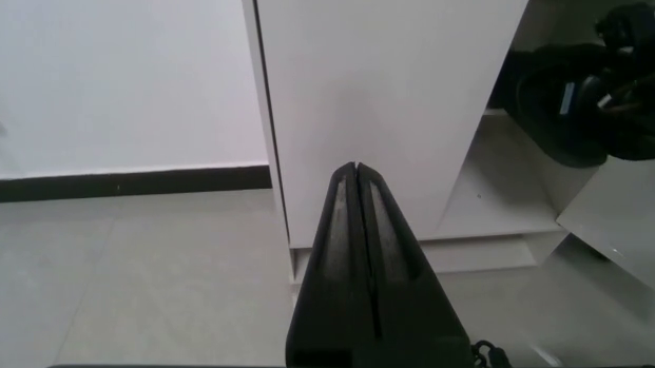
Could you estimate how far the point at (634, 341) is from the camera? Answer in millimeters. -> 506 millimeters
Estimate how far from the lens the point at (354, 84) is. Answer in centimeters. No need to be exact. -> 29 centimeters
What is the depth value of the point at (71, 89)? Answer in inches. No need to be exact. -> 20 inches
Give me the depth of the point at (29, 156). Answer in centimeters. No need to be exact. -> 58 centimeters
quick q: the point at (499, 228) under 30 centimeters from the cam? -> no
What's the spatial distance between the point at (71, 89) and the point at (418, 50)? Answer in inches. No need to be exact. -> 20 inches
